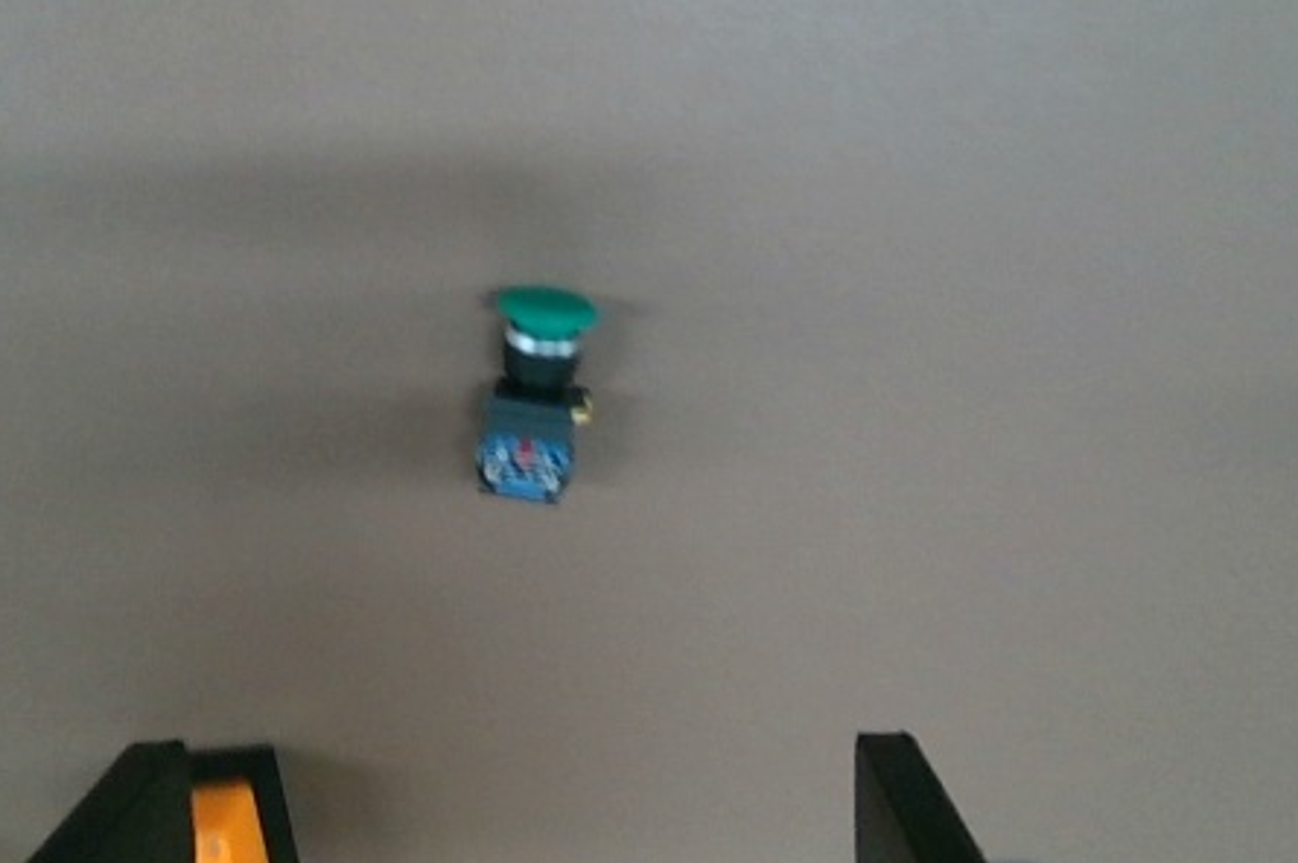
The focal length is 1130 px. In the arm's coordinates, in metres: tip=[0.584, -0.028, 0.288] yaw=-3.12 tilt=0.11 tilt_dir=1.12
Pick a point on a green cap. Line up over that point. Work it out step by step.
Green cap: at (549, 313)
Where the gripper would land: (601, 338)
Gap right in the picture: about -0.019 m
Gap up in the picture: about 0.014 m
Picture right, in the arm's axes = (cos(yaw), sin(yaw)) = (cos(-3.12), sin(-3.12)) = (-1.000, -0.022)
Picture up, in the arm's axes = (-sin(yaw), cos(yaw)) = (0.022, -1.000)
Move = gap right * picture right + gap up * picture up = -0.019 * (-1.000, -0.022) + 0.014 * (0.022, -1.000) = (0.019, -0.014) m
Target = tip + move = (0.584, -0.028) + (0.019, -0.014) = (0.603, -0.042) m
Length of the move = sqrt(0.019^2 + (-0.014)^2) = 0.024 m
Lined up to begin with (within 0.02 m)? 0.024 >= 0.02, so no
